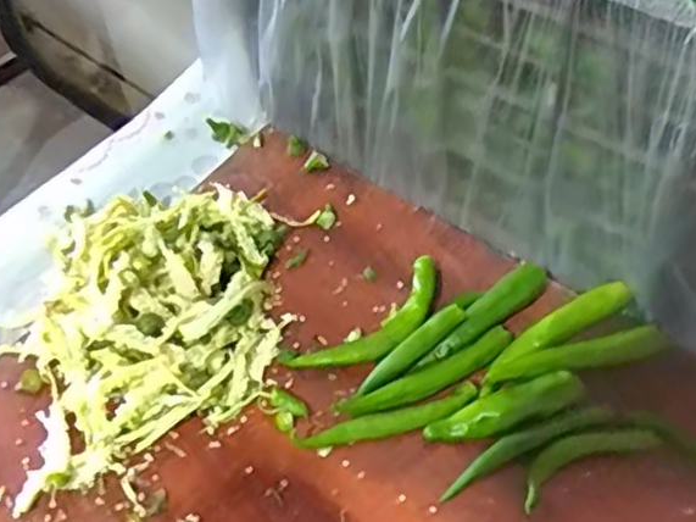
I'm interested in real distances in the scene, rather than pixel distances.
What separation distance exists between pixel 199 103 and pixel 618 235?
1.408 feet

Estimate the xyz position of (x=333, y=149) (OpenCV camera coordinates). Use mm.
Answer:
(-13, -98, 647)

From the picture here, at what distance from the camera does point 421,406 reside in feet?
1.667

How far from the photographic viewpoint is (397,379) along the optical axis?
1.696 feet

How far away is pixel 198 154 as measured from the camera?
2.265 feet

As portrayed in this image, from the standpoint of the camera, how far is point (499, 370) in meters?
0.514

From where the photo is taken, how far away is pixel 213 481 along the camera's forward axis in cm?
50.2

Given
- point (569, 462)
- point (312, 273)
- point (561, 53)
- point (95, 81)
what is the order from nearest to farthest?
point (561, 53) → point (569, 462) → point (312, 273) → point (95, 81)

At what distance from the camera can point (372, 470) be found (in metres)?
0.495

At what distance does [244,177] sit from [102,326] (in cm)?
19.5

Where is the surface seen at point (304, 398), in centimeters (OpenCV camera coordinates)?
(-3.2, 10.0, 53.5)

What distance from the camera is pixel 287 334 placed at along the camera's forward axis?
22.11 inches

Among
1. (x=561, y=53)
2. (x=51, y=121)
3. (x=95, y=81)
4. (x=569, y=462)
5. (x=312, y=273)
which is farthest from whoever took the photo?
(x=95, y=81)

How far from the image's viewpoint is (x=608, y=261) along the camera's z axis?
1.727 ft

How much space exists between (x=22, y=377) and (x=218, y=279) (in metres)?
0.158

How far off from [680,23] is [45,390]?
48.0cm

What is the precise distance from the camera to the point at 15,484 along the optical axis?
511mm

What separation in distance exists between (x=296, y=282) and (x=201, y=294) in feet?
0.246

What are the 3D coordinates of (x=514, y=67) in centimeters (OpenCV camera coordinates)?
(10.0, -11.6, 43.4)

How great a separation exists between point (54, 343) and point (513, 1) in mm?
400

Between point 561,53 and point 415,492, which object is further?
point 415,492

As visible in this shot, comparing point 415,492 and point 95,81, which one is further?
point 95,81
